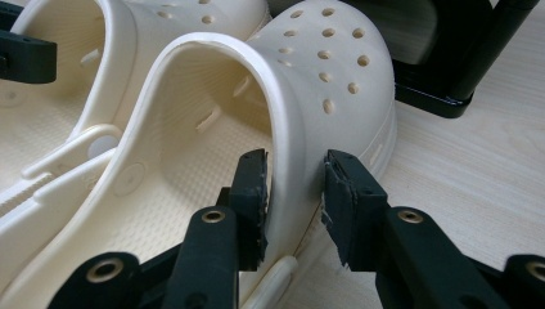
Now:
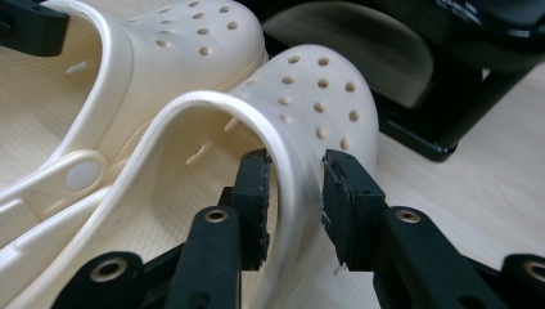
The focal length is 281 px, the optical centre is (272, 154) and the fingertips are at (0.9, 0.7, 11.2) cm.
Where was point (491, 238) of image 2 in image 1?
[525, 191]
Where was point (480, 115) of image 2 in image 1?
[493, 55]
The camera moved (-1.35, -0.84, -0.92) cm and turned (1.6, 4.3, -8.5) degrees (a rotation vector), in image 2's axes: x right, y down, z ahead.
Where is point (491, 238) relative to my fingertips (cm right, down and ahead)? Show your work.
Same point in image 1: (525, 191)
Lens distortion: small
Corrected for the turn = (525, 191) rotated by (-1.6, -4.3, 8.5) degrees = (482, 230)
Shift in x = 482 - 491 = -9 px, too small to triangulate
Estimated depth ≈ 18.9 cm
Right of the camera ≈ 15.0 cm
Down from the camera ≈ 5.8 cm
Offset = (right, down, depth) - fingertips = (15.0, 5.8, 18.9) - (0.9, 0.7, 11.2) = (14.1, 5.1, 7.7) cm
Would closing now pinch that exact spot? no
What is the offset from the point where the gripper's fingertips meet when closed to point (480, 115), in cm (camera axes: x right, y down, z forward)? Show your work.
Same point in image 1: (493, 55)
Lens distortion: small
Corrected for the turn = (493, 55) rotated by (-1.6, -4.3, 8.5) degrees = (470, 99)
Shift in y = 99 - 115 = -16 px
Pixels from centre = 99 - 154 = -55 px
Depth = (focal length · move down - pixels from centre · move ahead) / shift = (281 · (-0.84) - (-55) · (-0.92)) / (-16) = (-236.04 - 50.6) / (-16) = -286.64 / (-16) = 17.9 cm
Right of the camera ≈ 13.4 cm
Down from the camera ≈ -2.5 cm
Offset = (right, down, depth) - fingertips = (13.4, -2.5, 17.9) - (0.9, 0.7, 11.2) = (12.5, -3.2, 6.7) cm
Would closing now pinch that exact spot? no
